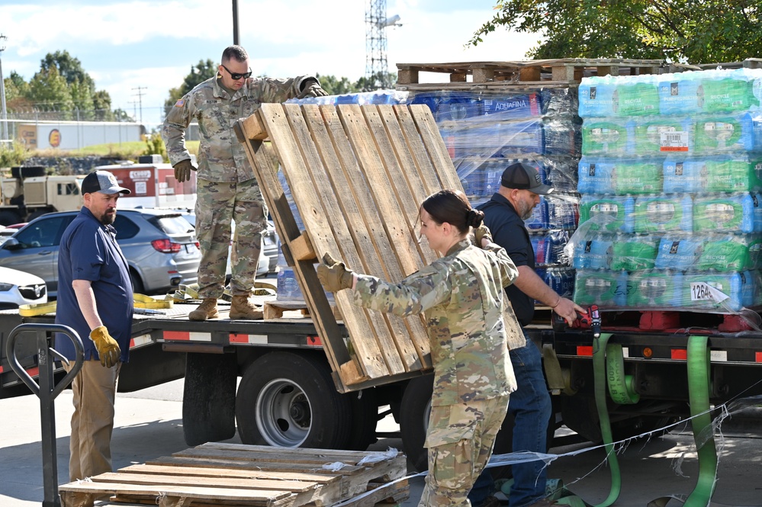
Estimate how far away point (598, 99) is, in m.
6.652
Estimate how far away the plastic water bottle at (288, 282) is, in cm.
761.3
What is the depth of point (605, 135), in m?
6.648
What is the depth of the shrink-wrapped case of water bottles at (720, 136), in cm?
625.4
